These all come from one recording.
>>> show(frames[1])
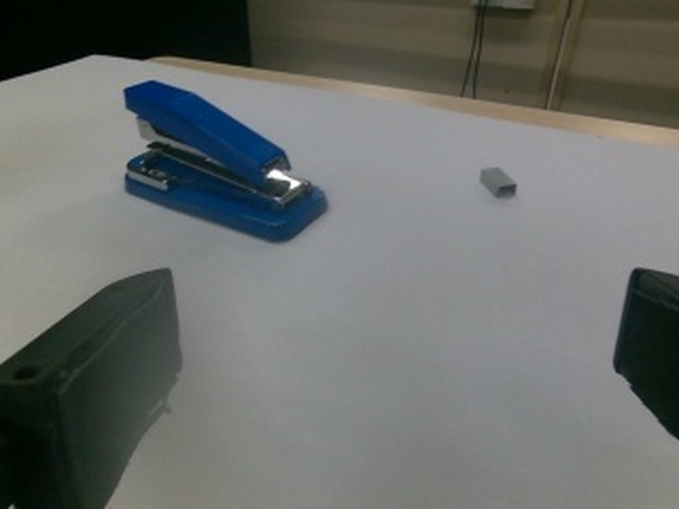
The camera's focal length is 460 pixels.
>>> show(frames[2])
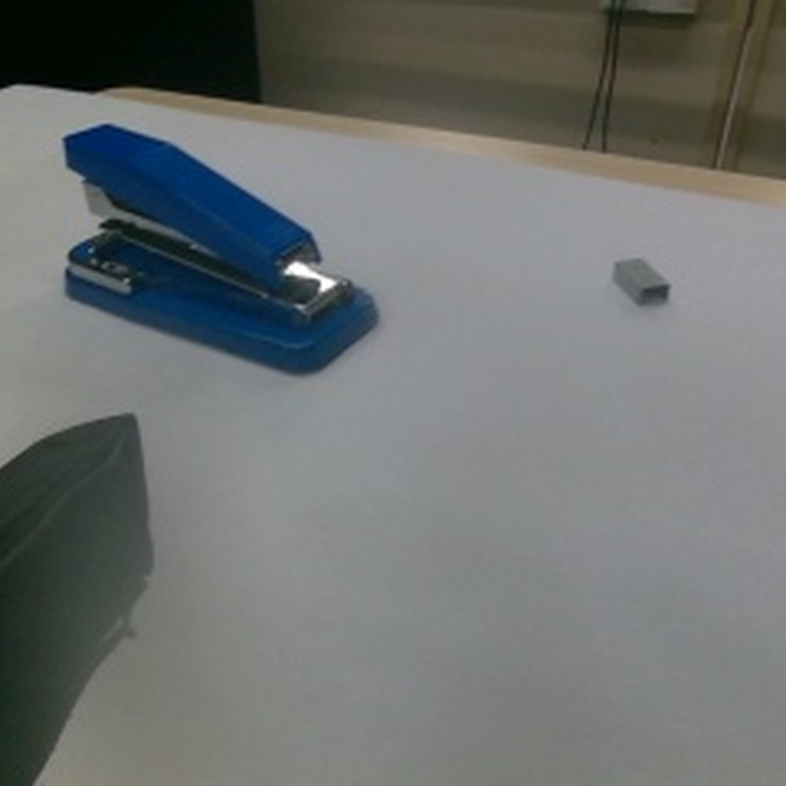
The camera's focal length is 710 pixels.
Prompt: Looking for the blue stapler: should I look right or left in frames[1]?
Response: left

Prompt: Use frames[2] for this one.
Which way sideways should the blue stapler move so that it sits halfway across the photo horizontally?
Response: right

